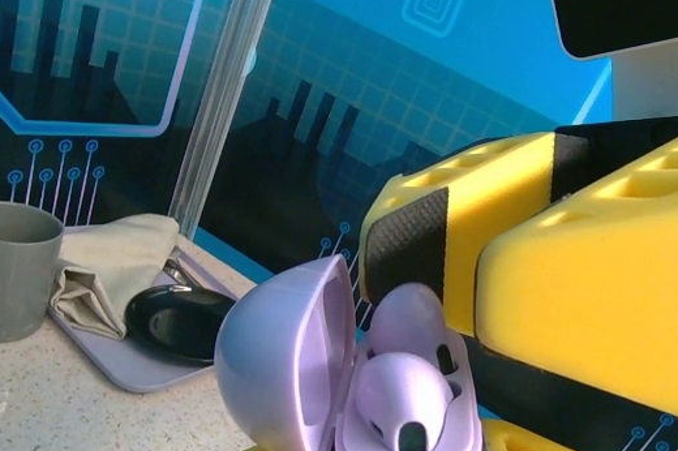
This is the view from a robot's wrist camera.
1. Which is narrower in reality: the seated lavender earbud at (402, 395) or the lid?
The seated lavender earbud
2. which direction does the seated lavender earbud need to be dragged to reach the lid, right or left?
Left
